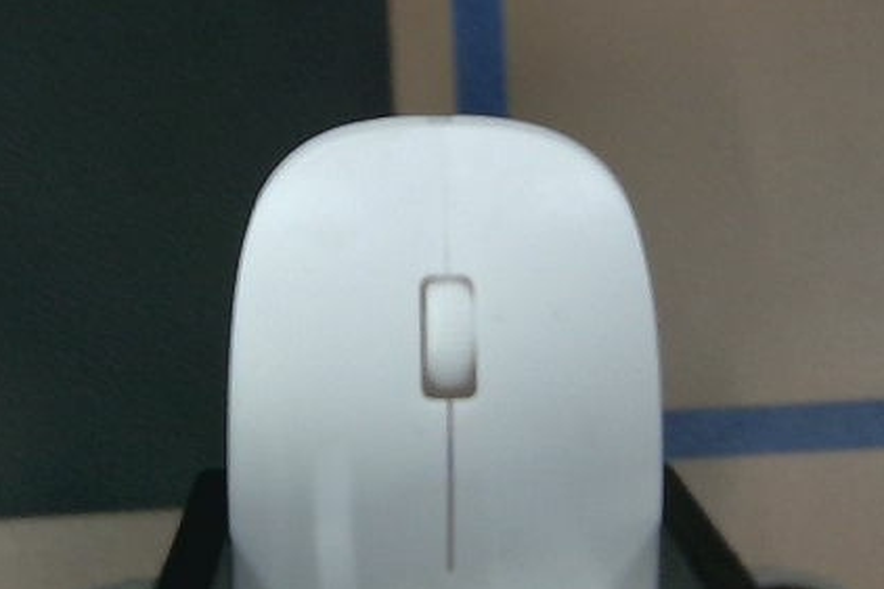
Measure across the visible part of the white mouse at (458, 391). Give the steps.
Real size ≈ 5.9 cm
Opposite edges: (231, 391), (658, 391)
Size in pixels = 658 - 231 = 427 px
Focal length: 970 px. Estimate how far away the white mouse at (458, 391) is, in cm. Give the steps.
Distance = focal length * real size / size in pixels = 970 * 5.9 / 427 = 13.4 cm
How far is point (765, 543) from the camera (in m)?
0.196
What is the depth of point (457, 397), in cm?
13.3
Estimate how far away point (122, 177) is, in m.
0.184
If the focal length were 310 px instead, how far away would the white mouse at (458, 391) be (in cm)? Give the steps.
Distance = focal length * real size / size in pixels = 310 * 5.9 / 427 = 4.3 cm
